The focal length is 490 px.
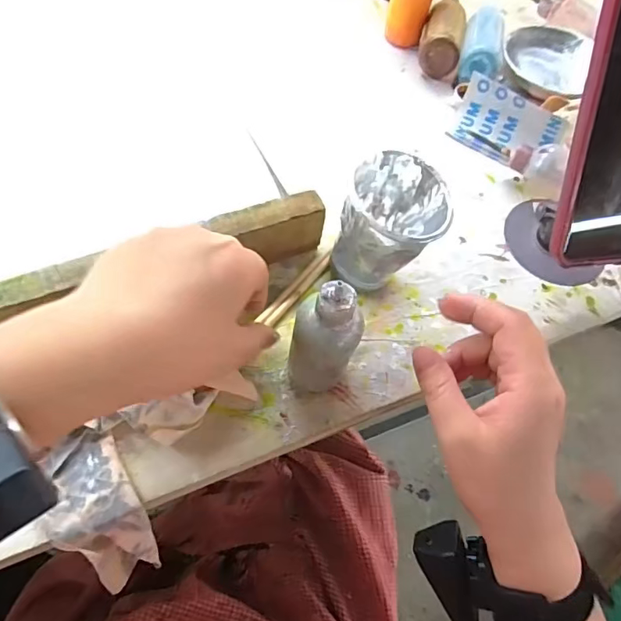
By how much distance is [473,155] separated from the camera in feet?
1.447

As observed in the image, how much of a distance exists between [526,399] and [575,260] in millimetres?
136

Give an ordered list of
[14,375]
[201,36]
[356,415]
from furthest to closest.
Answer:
[201,36]
[356,415]
[14,375]

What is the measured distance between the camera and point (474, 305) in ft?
0.885

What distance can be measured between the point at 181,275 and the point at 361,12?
1.400ft

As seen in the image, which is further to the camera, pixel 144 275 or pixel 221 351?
pixel 221 351

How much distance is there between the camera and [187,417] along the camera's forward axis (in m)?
0.284

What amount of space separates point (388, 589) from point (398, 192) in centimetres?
33.4

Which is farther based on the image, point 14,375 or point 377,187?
point 377,187

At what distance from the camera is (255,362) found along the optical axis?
31.5 centimetres

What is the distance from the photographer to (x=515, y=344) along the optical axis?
251mm

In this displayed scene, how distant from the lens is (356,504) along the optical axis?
0.440 metres

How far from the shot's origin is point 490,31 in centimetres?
48.3

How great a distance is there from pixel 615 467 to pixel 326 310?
131.3 cm

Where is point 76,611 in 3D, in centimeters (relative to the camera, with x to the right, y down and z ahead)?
(-22.6, 29.1, 44.7)

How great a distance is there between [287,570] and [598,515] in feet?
3.378

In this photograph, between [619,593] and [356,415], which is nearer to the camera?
[356,415]

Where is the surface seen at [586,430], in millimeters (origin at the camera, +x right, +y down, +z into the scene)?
(734, 324, 1264)

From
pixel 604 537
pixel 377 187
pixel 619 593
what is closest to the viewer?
pixel 377 187

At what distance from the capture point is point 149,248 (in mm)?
233

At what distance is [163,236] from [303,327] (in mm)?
80

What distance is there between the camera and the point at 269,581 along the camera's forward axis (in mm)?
404

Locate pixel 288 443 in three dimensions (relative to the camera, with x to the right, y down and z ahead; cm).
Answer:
(-1.3, 8.1, 28.9)
